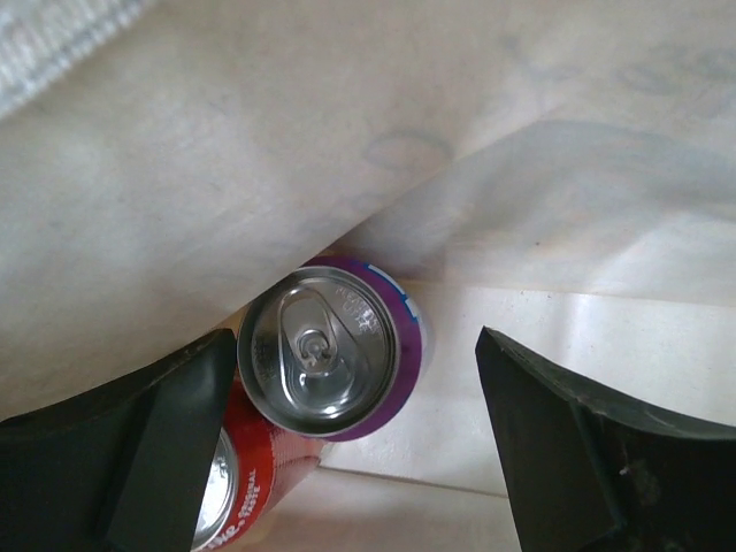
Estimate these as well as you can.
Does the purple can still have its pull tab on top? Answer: Yes, it does.
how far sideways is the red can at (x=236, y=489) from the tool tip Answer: Left: 4.0cm.
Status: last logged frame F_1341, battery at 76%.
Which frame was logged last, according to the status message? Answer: The last logged frame was F_1341.
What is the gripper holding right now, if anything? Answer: Nothing.
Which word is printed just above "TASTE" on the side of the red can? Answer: Original
